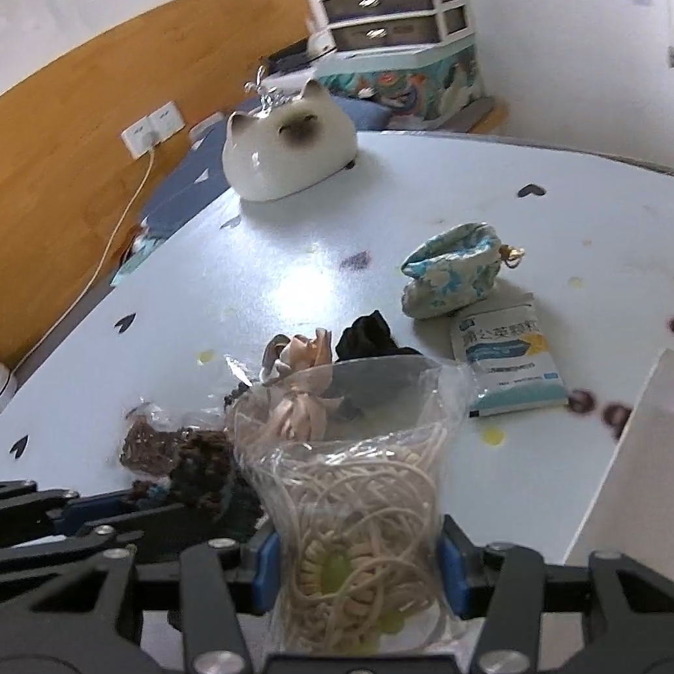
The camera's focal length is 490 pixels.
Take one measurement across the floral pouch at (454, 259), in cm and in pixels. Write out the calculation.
Actual span ~ 5.4 cm
Endpoints: (442, 233), (473, 302)
Span in the image = sqrt((473 - 442)**2 + (302 - 233)**2) = 76 px
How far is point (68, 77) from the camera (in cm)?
76.8
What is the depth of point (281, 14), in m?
1.118
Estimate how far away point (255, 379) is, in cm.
37.5
